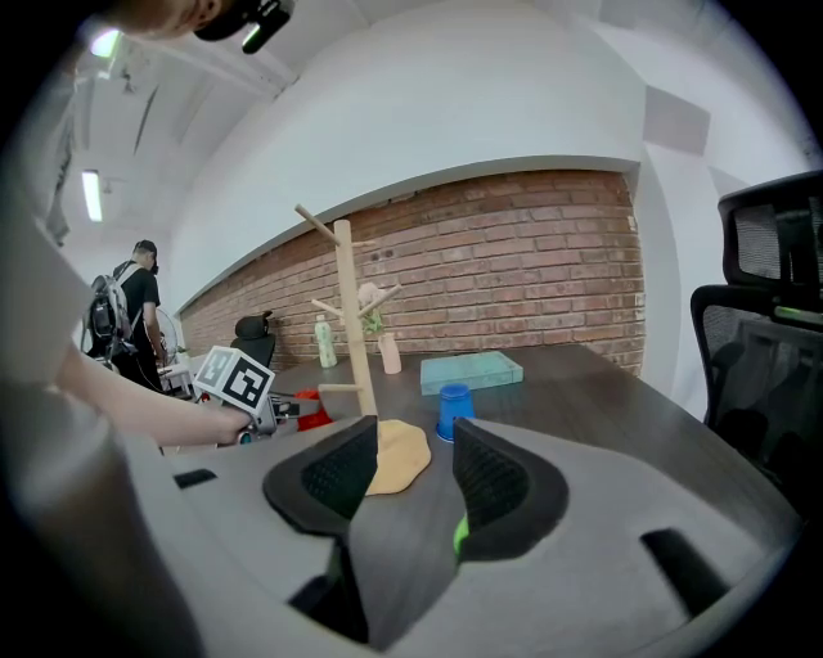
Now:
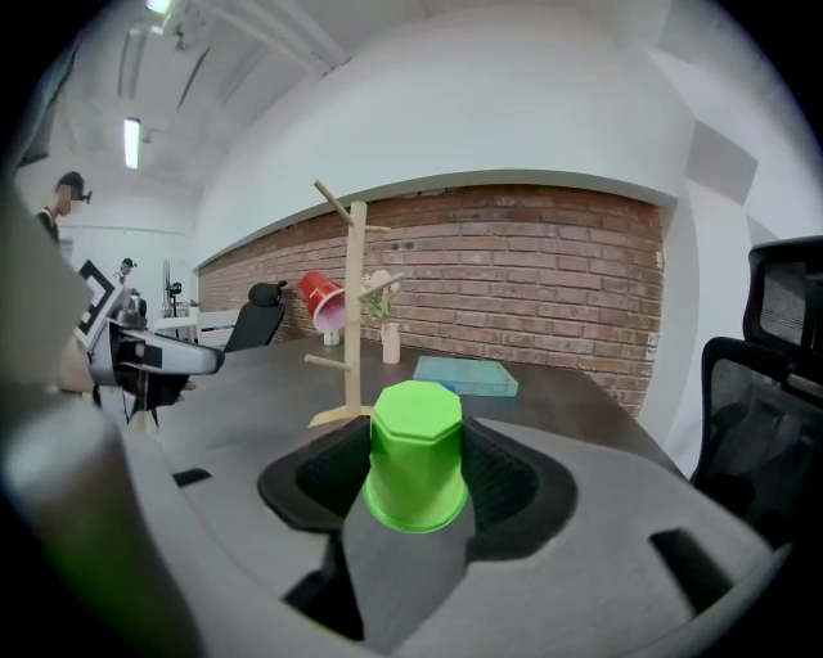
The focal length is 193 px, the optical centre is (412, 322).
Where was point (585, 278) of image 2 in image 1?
[565, 254]
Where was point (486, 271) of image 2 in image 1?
[469, 266]
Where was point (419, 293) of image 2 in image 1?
[408, 299]
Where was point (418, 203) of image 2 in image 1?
[390, 211]
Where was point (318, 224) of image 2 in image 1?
[292, 248]
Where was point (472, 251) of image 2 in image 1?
[451, 248]
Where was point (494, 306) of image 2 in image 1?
[483, 298]
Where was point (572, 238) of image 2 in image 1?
[546, 218]
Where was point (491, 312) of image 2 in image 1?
[481, 304]
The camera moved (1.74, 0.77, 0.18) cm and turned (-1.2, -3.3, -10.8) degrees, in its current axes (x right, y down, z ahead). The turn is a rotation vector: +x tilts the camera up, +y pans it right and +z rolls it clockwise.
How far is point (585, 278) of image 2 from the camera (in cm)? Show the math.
In image 1: (565, 254)
Lens distortion: too large to triangulate
Depth by eye ≈ 54.9 cm
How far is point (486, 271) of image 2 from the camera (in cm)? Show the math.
In image 1: (469, 266)
Lens distortion: small
Corrected for the turn = (469, 266) rotated by (1.2, 3.3, 10.8) degrees = (492, 273)
Parallax in x = 492 - 486 = 6 px, too small to triangulate
Depth by eye ≈ 69.5 cm
